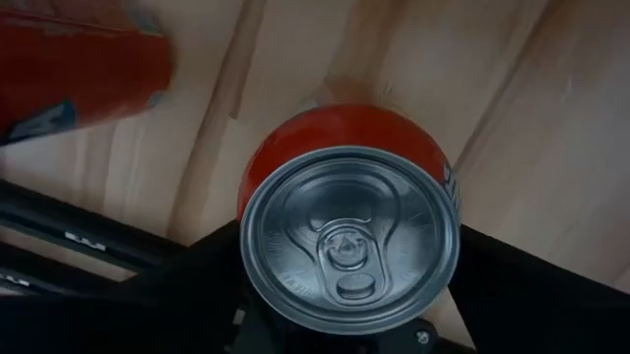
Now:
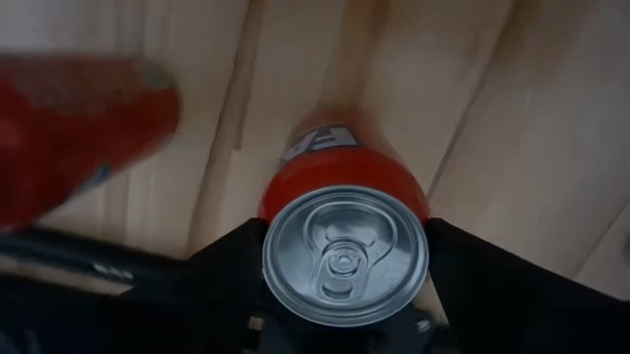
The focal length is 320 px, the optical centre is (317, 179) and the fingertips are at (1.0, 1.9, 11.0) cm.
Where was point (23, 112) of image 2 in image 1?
out of view
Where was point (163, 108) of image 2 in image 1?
[152, 57]
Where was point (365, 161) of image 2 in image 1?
[379, 119]
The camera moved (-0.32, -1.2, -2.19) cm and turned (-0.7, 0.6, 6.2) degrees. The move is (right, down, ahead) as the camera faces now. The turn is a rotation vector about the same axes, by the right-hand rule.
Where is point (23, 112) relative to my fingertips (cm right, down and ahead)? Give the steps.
In image 1: out of view, so can't triangulate
Depth ~ 10.8 cm
Right of the camera ~ -10.1 cm
Down from the camera ~ -2.3 cm
Offset = (right, down, depth) - fingertips = (-10.1, -2.3, 10.8) - (1.0, 1.9, 11.0) = (-11.1, -4.2, -0.2) cm
Between the fingers? no
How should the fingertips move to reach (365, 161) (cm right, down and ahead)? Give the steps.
In image 1: (379, 119)
Lens distortion: small
Without the rotation = (379, 119) rotated by (0.7, -0.6, -6.2) degrees = (369, 109)
Parallax in y = 109 - 161 = -52 px
Pixels from centre = 109 - 179 = -70 px
Depth = (focal length * move down - pixels from centre * move ahead) / parallax = (320 * (-1.2) - (-70) * (-2.19)) / (-52) = (-384 - 153.3) / (-52) = -537.3 / (-52) = 10.3 cm
Right of the camera = (x - centre x) * depth / focal length = (365 - 317) * 10.3 / 320 = 1.5 cm
Down from the camera = (y - centre y) * depth / focal length = (161 - 179) * 10.3 / 320 = -0.6 cm
Offset = (right, down, depth) - fingertips = (1.5, -0.6, 10.3) - (1.0, 1.9, 11.0) = (0.5, -2.5, -0.7) cm
Between the fingers? no
